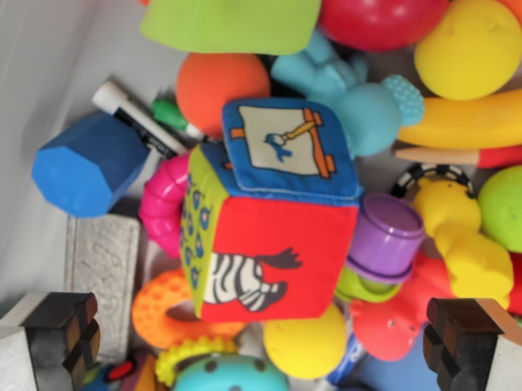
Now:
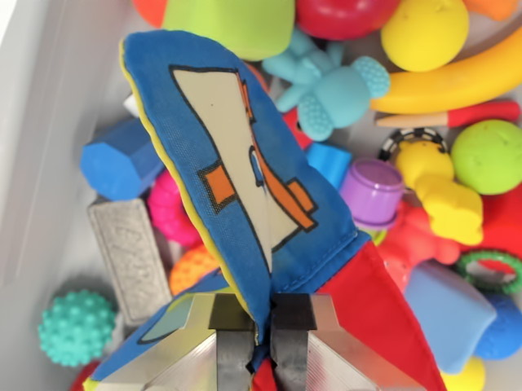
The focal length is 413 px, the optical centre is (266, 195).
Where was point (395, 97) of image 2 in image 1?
[424, 127]
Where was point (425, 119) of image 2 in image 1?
[452, 155]
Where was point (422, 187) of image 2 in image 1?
[444, 237]
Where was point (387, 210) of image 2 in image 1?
[401, 261]
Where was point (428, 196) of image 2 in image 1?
[453, 251]
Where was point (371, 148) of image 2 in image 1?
[384, 182]
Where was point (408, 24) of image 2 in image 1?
[452, 41]
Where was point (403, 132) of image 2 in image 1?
[424, 167]
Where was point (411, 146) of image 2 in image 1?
[433, 185]
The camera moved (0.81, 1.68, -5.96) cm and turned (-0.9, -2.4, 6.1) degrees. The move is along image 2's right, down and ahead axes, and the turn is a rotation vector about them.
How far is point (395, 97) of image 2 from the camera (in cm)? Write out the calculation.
Same point in image 1: (424, 127)
Lens distortion: small
Corrected for the turn = (424, 127) rotated by (0.9, 2.4, -6.1) degrees = (436, 101)
Parallax in x = 436 − 395 = 41 px
Pixels from centre = 436 − 266 = 170 px
Depth = (focal length × move right − pixels from centre × move ahead) ÷ parallax = (413 × 0.81 − 170 × (-5.96)) ÷ 41 = (334.53 − (-1013.2)) ÷ 41 = 1347.73 ÷ 41 = 32.9 cm
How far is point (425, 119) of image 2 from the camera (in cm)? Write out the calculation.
Same point in image 1: (452, 155)
Lens distortion: small
Corrected for the turn = (452, 155) rotated by (0.9, 2.4, -6.1) degrees = (468, 127)
Parallax in x = 468 − 425 = 43 px
Pixels from centre = 468 − 266 = 202 px
Depth = (focal length × move right − pixels from centre × move ahead) ÷ parallax = (413 × 0.81 − 202 × (-5.96)) ÷ 43 = (334.53 − (-1203.92)) ÷ 43 = 1538.45 ÷ 43 = 35.8 cm
